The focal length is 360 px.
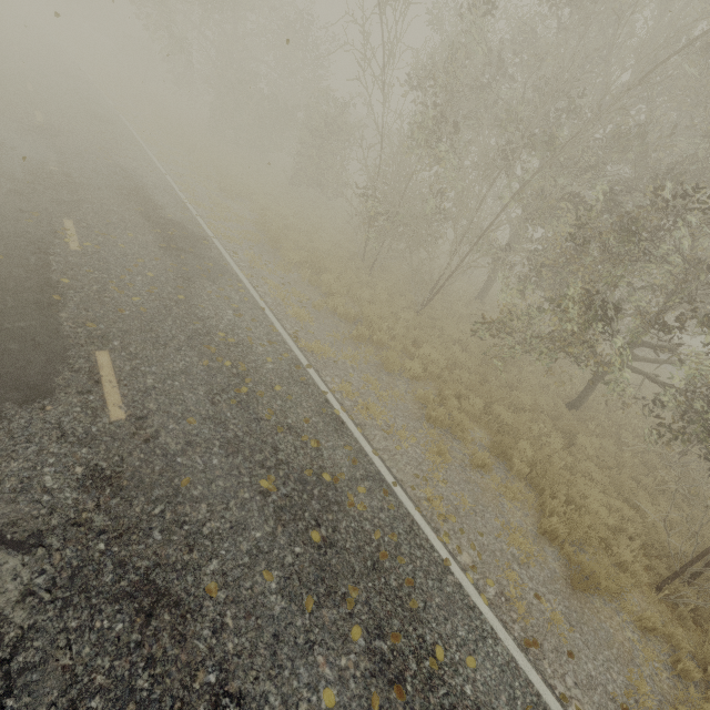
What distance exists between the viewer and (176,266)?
878cm

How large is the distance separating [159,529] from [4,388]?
2876 millimetres

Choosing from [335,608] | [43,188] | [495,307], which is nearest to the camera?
[335,608]

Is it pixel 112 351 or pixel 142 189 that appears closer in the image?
pixel 112 351

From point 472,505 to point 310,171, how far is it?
57.8ft

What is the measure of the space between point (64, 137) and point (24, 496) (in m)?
14.7

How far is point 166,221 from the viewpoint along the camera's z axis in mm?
10664

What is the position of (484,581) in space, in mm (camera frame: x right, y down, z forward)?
(1980, 3475, 5438)

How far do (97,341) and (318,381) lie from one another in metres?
3.95

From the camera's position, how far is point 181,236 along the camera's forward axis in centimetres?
1023

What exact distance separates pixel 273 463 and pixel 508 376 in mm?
8809

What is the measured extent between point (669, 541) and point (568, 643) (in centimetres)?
347

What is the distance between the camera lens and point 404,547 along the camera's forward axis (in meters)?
5.17

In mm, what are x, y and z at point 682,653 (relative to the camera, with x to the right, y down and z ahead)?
(5115, 4665, 5539)

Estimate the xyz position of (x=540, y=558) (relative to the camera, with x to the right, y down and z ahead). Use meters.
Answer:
(3.27, 3.58, 6.24)

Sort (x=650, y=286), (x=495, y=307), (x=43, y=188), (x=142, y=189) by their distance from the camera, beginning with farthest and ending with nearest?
(x=495, y=307) → (x=142, y=189) → (x=43, y=188) → (x=650, y=286)

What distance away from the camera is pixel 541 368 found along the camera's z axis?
522 inches

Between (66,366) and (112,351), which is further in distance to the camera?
(112,351)

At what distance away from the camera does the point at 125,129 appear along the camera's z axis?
17109 mm

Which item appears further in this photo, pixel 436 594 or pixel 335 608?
pixel 436 594

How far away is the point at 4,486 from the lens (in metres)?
3.80

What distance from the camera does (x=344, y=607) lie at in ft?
13.7

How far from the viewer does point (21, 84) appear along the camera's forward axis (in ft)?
51.8
